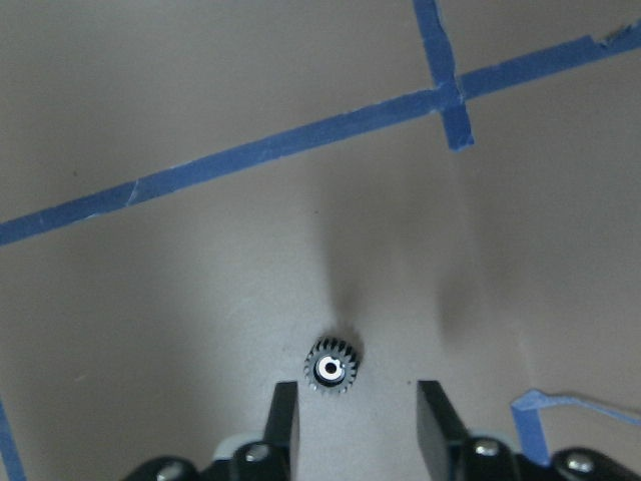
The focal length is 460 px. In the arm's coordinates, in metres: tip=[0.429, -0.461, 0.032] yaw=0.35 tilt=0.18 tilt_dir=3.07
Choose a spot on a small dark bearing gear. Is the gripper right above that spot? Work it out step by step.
Small dark bearing gear: at (333, 360)
Where the gripper would land: (365, 378)
Gap right in the image: about -0.013 m
Gap up in the image: about 0.009 m
Image right, in the arm's axes = (cos(yaw), sin(yaw)) = (cos(0.35), sin(0.35)) = (0.939, 0.343)
Image up, in the arm's axes = (-sin(yaw), cos(yaw)) = (-0.343, 0.939)
Move = gap right * image right + gap up * image up = -0.013 * (0.939, 0.343) + 0.009 * (-0.343, 0.939) = (-0.015, 0.004) m
Target = tip + move = (0.429, -0.461) + (-0.015, 0.004) = (0.414, -0.457) m
Distance to move = sqrt((-0.015)^2 + 0.004^2) = 0.016 m
Lined up (within 0.02 m)? 0.016 < 0.02, so yes
